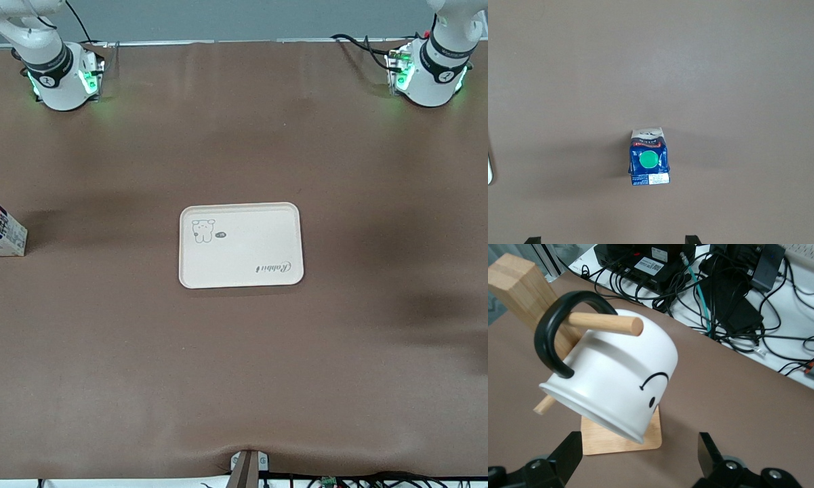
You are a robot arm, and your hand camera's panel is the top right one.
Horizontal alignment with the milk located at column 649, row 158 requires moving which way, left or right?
Right.

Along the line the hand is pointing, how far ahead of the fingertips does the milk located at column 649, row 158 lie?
Roughly 0.288 metres.

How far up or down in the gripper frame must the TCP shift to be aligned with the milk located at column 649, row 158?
Up 0.014 metres.

